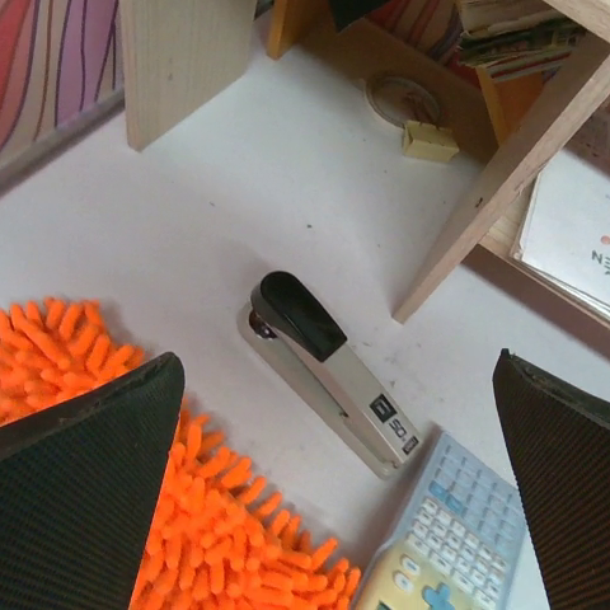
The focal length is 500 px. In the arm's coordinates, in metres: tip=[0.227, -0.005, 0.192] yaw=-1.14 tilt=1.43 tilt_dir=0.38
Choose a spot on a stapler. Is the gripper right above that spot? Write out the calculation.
Stapler: at (285, 323)
Where the gripper would land: (246, 480)
Offset right in the picture ≈ 0.010 m
Offset up in the picture ≈ 0.084 m
Picture right, in the arm's axes = (cos(yaw), sin(yaw)) = (cos(-1.14), sin(-1.14)) = (0.418, -0.909)
Picture up, in the arm's axes = (-sin(yaw), cos(yaw)) = (0.909, 0.418)
Move = offset right × picture right + offset up × picture up = 0.010 × (0.418, -0.909) + 0.084 × (0.909, 0.418) = (0.081, 0.026) m
New position = tip + move = (0.227, -0.005) + (0.081, 0.026) = (0.308, 0.021) m
Length of the move = √(0.081² + 0.026²) = 0.085 m
Lined up (within 0.02 m)? 0.085 ≥ 0.02, so no
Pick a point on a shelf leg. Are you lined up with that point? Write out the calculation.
Shelf leg: at (595, 69)
Where the gripper would land: (246, 480)
Offset right in the picture ≈ 0.103 m
Offset up in the picture ≈ 0.134 m
Picture right, in the arm's axes = (cos(yaw), sin(yaw)) = (cos(-1.14), sin(-1.14)) = (0.418, -0.909)
Picture up, in the arm's axes = (-sin(yaw), cos(yaw)) = (0.909, 0.418)
Move = offset right × picture right + offset up × picture up = 0.103 × (0.418, -0.909) + 0.134 × (0.909, 0.418) = (0.165, -0.038) m
New position = tip + move = (0.227, -0.005) + (0.165, -0.038) = (0.392, -0.043) m
Length of the move = √(0.165² + (-0.038)²) = 0.169 m
Lined up (within 0.02 m)? 0.169 ≥ 0.02, so no
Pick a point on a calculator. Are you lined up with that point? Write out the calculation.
Calculator: at (449, 555)
Where the gripper would land: (246, 480)
Offset right in the picture ≈ 0.119 m
Offset up in the picture ≈ -0.038 m
Picture right, in the arm's axes = (cos(yaw), sin(yaw)) = (cos(-1.14), sin(-1.14)) = (0.418, -0.909)
Picture up, in the arm's axes = (-sin(yaw), cos(yaw)) = (0.909, 0.418)
Move = offset right × picture right + offset up × picture up = 0.119 × (0.418, -0.909) + (-0.038) × (0.909, 0.418) = (0.015, -0.124) m
New position = tip + move = (0.227, -0.005) + (0.015, -0.124) = (0.242, -0.129) m
Length of the move = √(0.015² + (-0.124)²) = 0.125 m
Lined up (within 0.02 m)? 0.125 ≥ 0.02, so no
